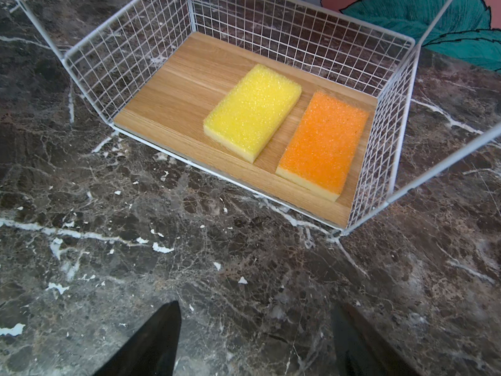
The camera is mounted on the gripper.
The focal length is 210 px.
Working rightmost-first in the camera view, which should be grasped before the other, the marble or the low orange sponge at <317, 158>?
The low orange sponge.
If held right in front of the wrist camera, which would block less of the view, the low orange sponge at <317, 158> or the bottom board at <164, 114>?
The low orange sponge.
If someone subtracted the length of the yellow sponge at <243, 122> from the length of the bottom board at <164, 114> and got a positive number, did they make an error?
No.
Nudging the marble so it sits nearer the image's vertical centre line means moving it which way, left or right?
Right.
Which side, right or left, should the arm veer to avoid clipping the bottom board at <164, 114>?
Right.
